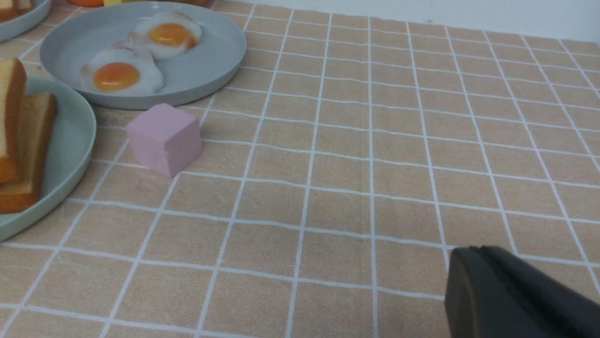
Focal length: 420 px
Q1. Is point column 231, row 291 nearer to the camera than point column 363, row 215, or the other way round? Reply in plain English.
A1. The nearer one is point column 231, row 291.

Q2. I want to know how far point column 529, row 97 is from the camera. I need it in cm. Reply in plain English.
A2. About 43.2 cm.

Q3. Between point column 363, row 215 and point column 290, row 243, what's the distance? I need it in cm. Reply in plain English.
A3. Around 5.7 cm.

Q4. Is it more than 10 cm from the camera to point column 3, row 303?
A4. Yep

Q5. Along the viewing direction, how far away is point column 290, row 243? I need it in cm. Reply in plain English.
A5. Its depth is about 27.6 cm.

